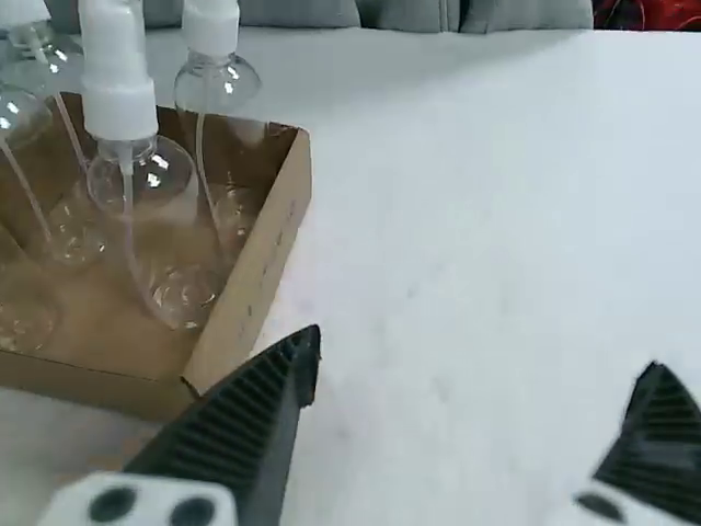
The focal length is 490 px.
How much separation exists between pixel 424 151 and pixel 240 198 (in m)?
0.147

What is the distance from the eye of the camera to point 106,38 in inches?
5.42

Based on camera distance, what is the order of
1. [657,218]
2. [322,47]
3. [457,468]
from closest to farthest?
[457,468]
[657,218]
[322,47]

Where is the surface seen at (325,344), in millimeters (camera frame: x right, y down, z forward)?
(-20, 44, 265)

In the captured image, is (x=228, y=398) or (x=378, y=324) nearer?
(x=228, y=398)

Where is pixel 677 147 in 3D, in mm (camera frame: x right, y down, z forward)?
(246, -91, 387)

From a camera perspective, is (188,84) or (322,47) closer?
(188,84)

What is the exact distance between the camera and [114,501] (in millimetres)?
70

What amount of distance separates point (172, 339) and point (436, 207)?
0.186 m

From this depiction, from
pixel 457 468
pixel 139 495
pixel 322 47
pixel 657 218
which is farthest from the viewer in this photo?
pixel 322 47

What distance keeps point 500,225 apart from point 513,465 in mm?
157

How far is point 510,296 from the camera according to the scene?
0.288m

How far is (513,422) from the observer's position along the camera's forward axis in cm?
23.7

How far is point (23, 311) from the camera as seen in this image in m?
0.268

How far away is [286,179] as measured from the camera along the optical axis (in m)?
0.264

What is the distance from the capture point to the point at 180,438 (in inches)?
3.41

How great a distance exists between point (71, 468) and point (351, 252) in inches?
7.11

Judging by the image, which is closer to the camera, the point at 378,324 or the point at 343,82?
the point at 378,324

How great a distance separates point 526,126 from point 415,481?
11.78 inches

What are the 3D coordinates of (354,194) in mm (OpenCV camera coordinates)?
(-6, -48, 346)

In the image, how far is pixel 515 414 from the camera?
240mm

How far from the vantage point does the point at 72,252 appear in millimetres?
294

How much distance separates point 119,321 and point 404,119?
0.861ft
